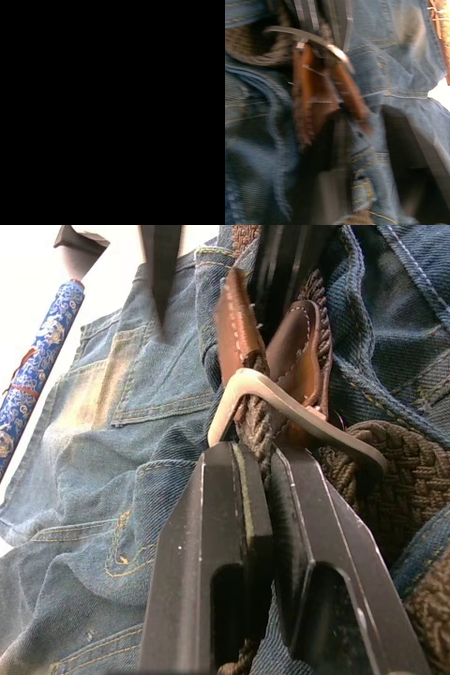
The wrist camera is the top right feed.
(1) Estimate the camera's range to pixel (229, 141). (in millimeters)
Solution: The estimated depth of pixel (229, 141) from the camera is 92 mm.
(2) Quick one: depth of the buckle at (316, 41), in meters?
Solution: The distance between the lens and the buckle at (316, 41) is 0.088 m.
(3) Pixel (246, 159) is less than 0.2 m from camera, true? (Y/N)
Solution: Y.
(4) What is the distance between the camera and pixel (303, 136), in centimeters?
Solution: Pixel (303, 136) sits 9.1 cm from the camera.
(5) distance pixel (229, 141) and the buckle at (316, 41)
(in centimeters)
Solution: Pixel (229, 141) and the buckle at (316, 41) sit about 6.4 cm from each other.
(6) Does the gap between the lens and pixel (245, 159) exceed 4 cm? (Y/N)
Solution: Y.
